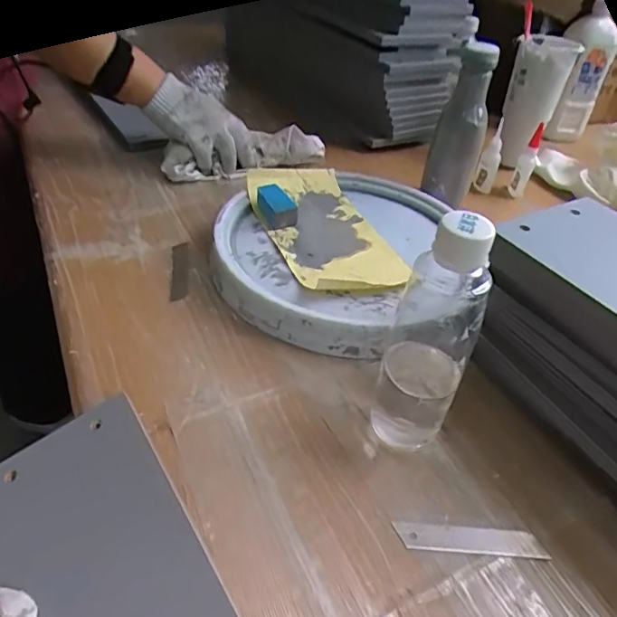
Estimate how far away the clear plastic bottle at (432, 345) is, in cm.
35.2
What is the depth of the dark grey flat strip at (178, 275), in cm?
52.3
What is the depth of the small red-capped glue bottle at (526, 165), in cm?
71.6
